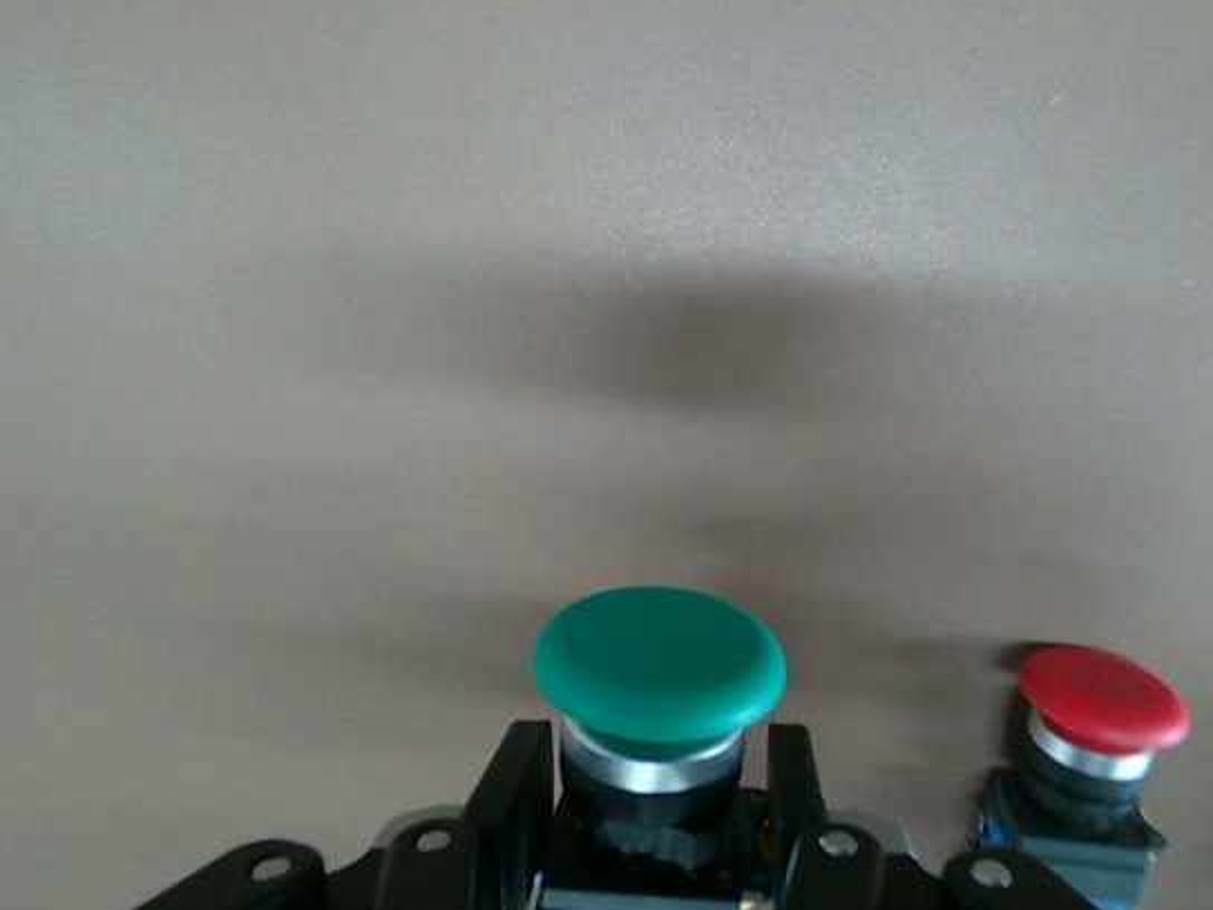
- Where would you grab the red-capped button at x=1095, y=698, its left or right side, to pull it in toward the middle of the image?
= left
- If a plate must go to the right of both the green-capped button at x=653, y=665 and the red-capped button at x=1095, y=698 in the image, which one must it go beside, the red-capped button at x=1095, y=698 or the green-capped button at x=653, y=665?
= the red-capped button
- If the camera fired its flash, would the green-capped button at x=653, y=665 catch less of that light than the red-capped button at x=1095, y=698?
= no
